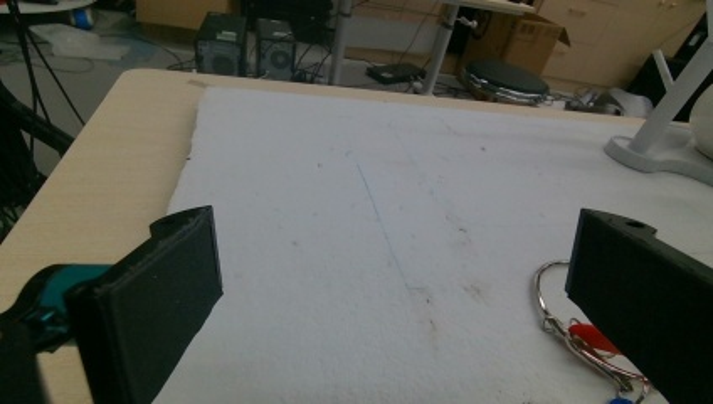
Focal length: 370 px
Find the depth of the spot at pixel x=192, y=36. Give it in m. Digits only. 2.266
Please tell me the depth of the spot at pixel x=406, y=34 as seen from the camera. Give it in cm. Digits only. 189.2
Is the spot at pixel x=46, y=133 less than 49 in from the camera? Yes.
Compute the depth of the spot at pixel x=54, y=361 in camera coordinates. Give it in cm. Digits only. 15.9
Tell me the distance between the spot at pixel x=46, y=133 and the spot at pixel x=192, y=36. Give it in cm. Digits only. 160.4
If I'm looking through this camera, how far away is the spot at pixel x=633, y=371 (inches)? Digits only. 7.5
